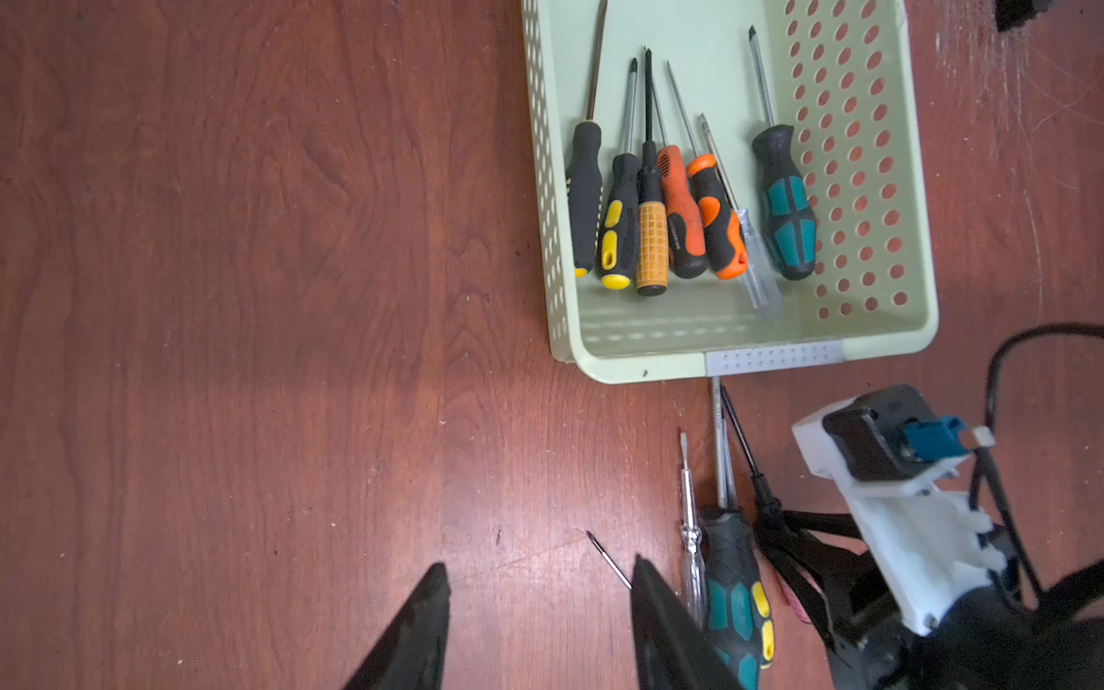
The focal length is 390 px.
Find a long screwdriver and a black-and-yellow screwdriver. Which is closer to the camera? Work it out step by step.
Long screwdriver: at (791, 221), depth ≈ 26.3 cm
Black-and-yellow screwdriver: at (618, 248), depth ≈ 23.9 cm
Comparison: 23.9 < 26.3
Answer: black-and-yellow screwdriver
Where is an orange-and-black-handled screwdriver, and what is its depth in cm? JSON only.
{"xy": [726, 250], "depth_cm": 25.9}
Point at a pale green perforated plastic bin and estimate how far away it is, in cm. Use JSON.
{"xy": [860, 310], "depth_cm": 24.4}
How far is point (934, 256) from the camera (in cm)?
32.1
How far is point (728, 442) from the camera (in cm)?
27.1
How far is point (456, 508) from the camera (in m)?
0.235
